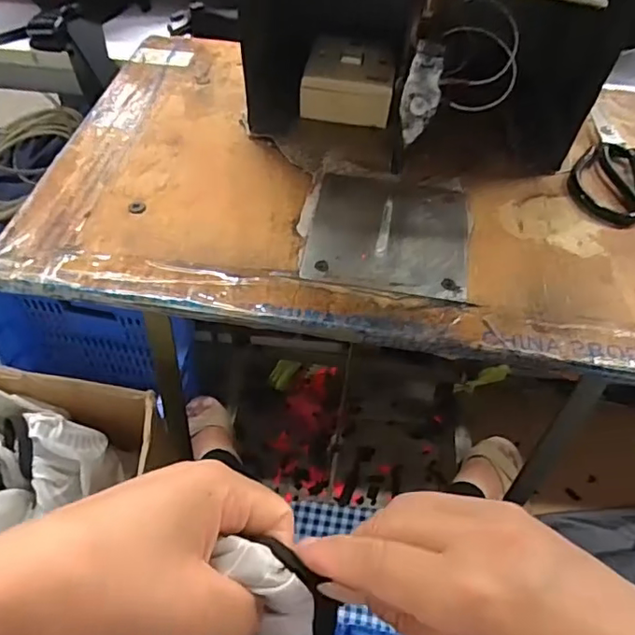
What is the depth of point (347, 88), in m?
0.538
